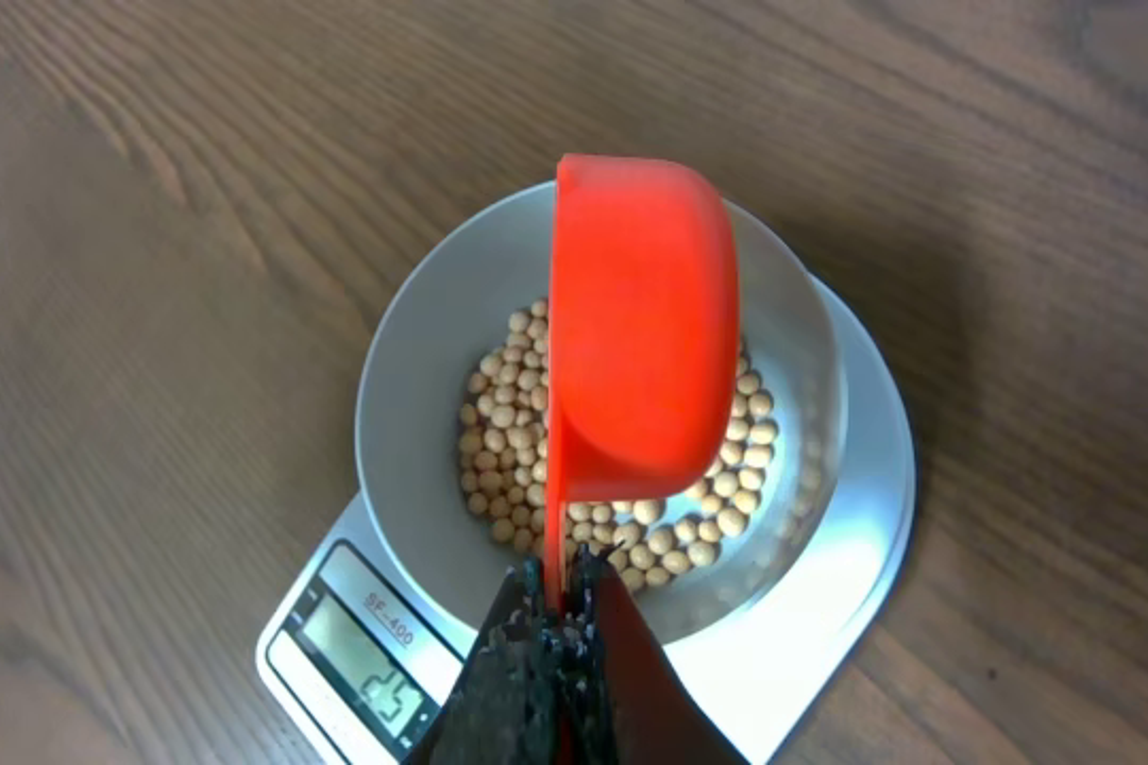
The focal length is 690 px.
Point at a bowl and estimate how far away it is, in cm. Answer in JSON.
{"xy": [479, 277], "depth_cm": 19.6}
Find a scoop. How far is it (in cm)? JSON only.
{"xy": [645, 256], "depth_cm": 9.7}
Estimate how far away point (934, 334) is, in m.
0.220
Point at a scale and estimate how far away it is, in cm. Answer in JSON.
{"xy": [362, 649], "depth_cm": 23.1}
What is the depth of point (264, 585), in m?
0.271
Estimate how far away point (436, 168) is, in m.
0.302
